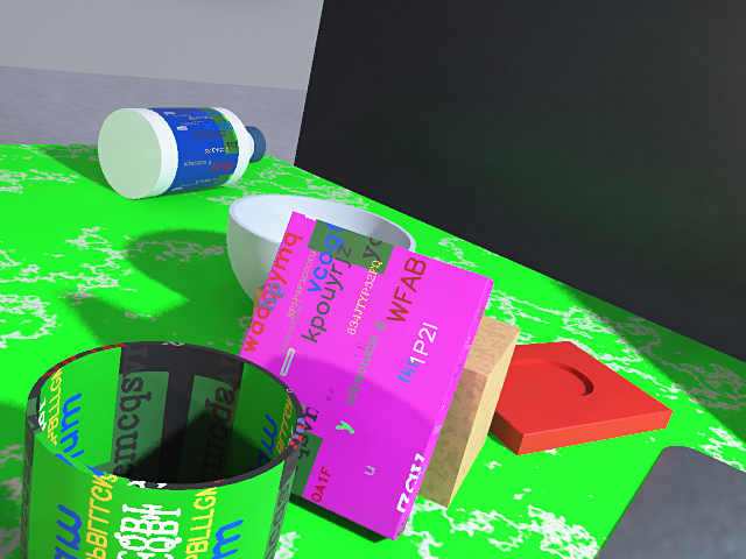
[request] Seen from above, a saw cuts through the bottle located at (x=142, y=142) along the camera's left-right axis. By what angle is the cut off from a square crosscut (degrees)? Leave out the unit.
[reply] 26
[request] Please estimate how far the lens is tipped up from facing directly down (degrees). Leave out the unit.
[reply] 70
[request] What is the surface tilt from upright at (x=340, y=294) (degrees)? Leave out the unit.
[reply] 23
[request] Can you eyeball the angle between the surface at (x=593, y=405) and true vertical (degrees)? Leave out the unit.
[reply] 90
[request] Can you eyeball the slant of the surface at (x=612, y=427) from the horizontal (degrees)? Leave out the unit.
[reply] 90
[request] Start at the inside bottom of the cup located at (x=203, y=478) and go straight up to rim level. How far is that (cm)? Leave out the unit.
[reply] 6
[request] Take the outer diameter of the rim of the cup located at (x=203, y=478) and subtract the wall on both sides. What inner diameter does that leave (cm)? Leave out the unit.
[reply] 6
